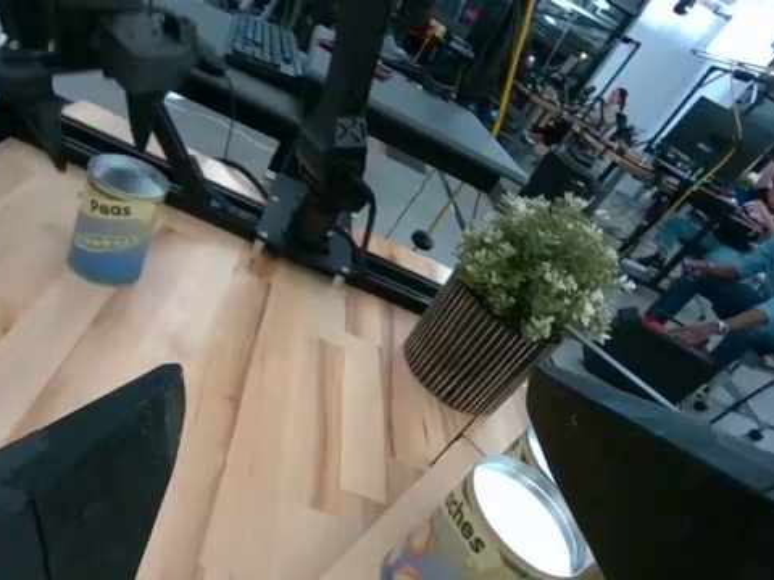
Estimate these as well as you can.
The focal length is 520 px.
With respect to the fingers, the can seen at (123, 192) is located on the left.
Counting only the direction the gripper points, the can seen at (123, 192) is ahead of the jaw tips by 32.7 cm.
